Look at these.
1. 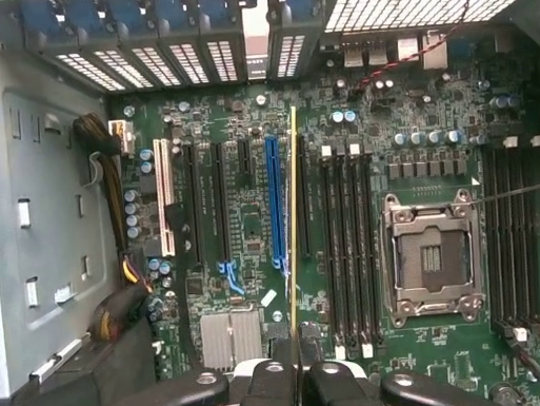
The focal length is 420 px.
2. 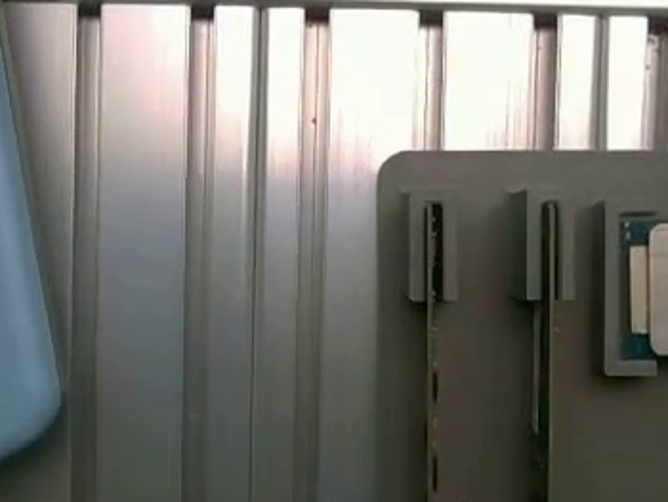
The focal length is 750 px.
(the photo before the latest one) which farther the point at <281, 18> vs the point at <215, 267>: The point at <215, 267>
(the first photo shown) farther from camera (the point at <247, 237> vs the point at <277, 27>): The point at <247, 237>
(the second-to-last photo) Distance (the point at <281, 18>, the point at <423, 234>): 8 inches
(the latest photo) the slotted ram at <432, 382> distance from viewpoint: 9 inches
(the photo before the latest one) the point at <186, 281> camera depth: 12 inches
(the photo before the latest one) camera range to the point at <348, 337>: 12 inches
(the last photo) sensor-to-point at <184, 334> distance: 10 inches
